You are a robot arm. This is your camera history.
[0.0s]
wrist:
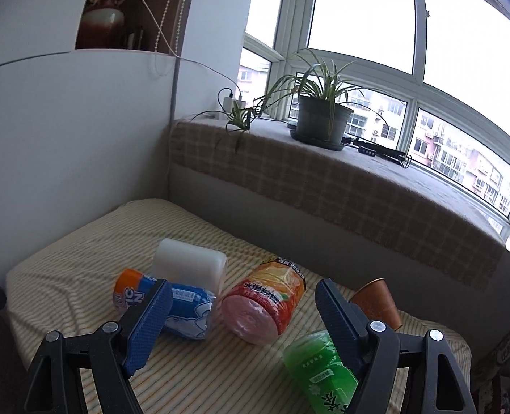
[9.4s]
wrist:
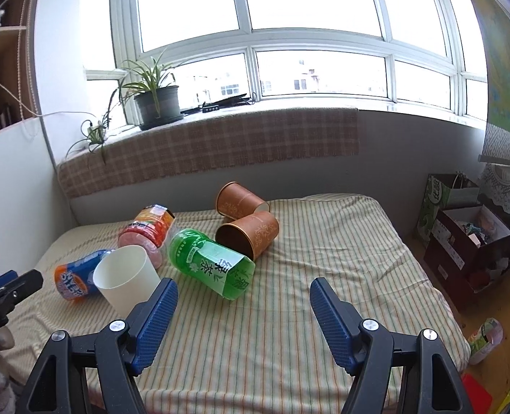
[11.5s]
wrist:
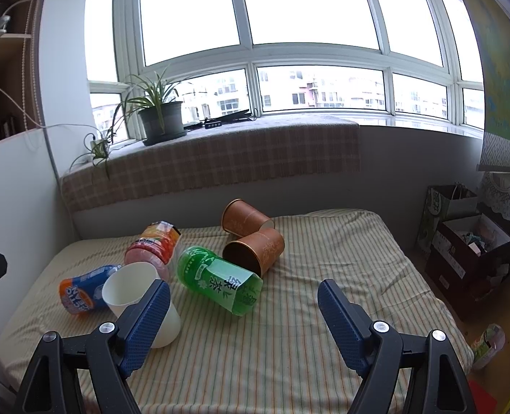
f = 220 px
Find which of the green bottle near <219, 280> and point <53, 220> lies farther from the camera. Point <53, 220> is deeper.
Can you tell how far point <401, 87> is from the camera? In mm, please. 1132 mm or so.
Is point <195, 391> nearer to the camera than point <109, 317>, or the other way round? Closer: point <195, 391>
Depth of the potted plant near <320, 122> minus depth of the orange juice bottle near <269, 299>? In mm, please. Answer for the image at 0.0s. 284 mm behind.
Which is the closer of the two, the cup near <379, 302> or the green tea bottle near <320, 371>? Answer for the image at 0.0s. The green tea bottle is nearer the lens.
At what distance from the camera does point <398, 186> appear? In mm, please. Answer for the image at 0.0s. Somewhere near 388 mm.
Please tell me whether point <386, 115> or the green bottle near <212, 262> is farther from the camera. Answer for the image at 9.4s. I think point <386, 115>.
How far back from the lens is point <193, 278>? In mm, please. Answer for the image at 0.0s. Maybe 283 mm.
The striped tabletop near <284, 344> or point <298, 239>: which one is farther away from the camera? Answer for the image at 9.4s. Point <298, 239> lies farther out.
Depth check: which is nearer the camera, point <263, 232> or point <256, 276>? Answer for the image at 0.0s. Point <256, 276>, it seems.
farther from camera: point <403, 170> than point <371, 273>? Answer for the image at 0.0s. Yep.
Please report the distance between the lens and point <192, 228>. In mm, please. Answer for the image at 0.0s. It's 467 mm away.
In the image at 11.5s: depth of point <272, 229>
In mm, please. Somewhere near 368 mm.
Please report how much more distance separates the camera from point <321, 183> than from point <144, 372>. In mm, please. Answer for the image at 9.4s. It's 407 mm deeper.
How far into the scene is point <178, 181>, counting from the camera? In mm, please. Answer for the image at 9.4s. Roughly 579 mm.
